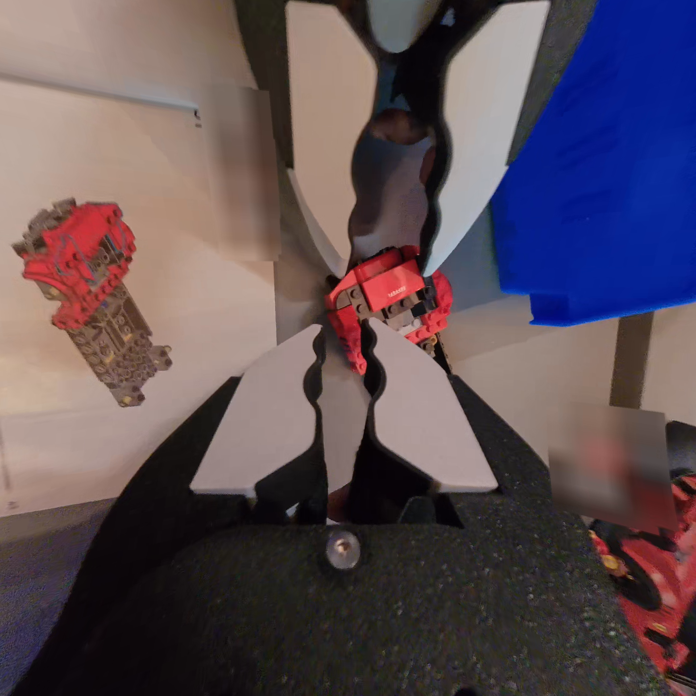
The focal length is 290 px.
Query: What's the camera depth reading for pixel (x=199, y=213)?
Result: About 5.5 inches.
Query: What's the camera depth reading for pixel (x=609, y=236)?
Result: About 4.9 inches.
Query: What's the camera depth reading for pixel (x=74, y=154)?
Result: About 4.8 inches.
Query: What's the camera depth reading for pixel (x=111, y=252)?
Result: About 5.2 inches.
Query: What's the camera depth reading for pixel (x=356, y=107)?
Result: About 3.7 inches.
